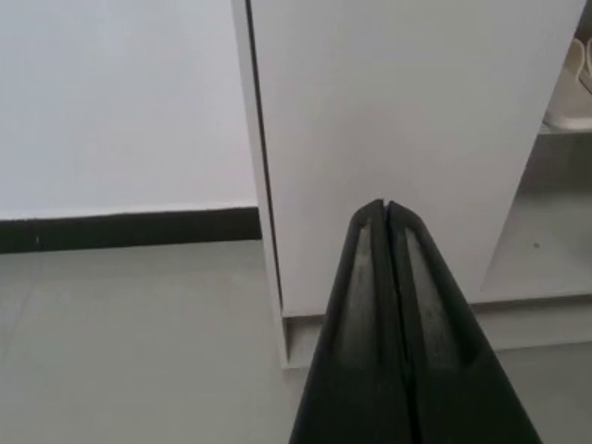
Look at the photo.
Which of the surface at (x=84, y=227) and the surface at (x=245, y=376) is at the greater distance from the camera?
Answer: the surface at (x=84, y=227)
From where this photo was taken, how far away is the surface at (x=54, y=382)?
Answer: approximately 72 cm
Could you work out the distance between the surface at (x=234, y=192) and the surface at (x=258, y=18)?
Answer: approximately 47 cm
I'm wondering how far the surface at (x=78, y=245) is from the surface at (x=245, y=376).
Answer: approximately 37 cm
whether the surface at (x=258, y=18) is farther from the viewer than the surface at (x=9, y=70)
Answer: nope
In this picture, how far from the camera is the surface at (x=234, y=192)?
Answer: approximately 81 cm
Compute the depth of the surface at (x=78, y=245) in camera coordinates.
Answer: approximately 85 cm
